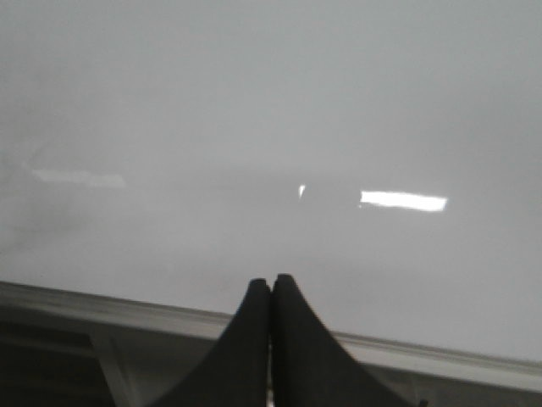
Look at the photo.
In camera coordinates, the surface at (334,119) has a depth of 28 cm.
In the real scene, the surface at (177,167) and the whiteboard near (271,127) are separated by 7 cm, point to point.
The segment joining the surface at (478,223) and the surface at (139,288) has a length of 24 cm.
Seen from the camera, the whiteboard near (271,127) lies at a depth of 29 cm.
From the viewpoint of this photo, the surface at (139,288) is 31 cm away.
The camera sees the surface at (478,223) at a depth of 27 cm.
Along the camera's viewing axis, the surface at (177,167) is 30 cm out.
